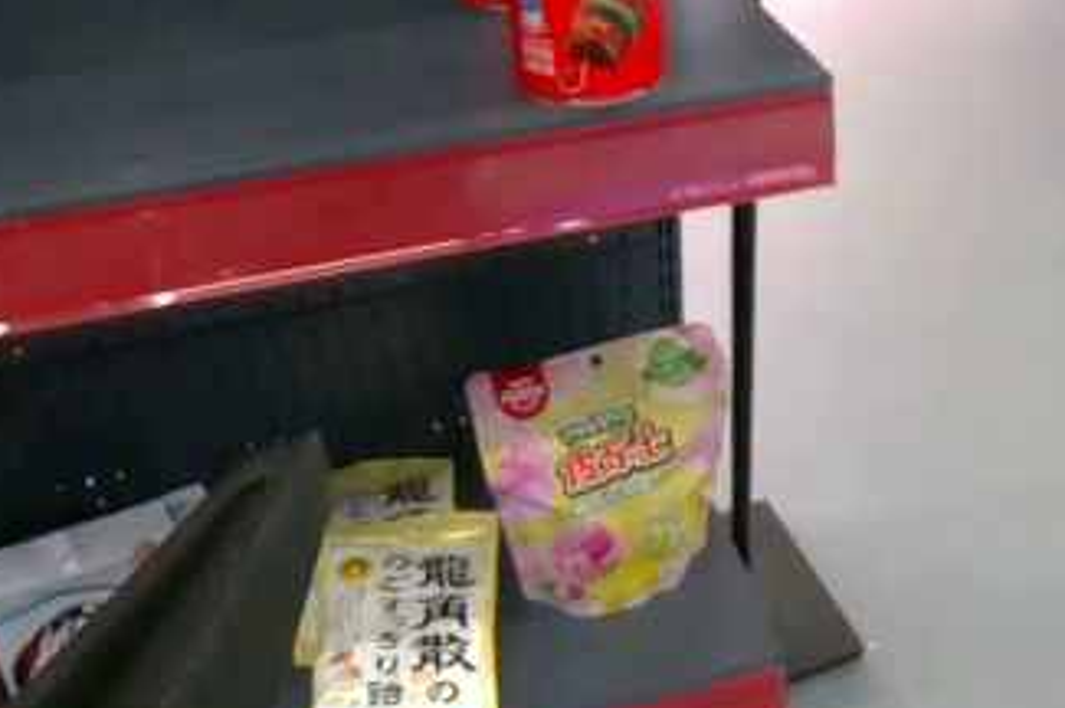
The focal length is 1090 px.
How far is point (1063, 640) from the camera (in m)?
1.541
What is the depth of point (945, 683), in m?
1.490
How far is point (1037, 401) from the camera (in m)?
1.907
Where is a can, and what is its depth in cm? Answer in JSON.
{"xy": [561, 63], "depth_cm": 44.5}
